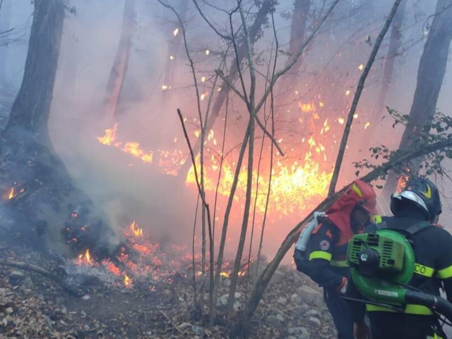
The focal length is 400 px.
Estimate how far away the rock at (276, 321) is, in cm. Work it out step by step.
Edges: (266, 320), (284, 320)
Real span ≈ 26.4 cm
Apparent span = 284 − 266 = 18 px
Distance = focal length × real span / apparent span = 400 × 26.4 / 18 = 586.7 cm
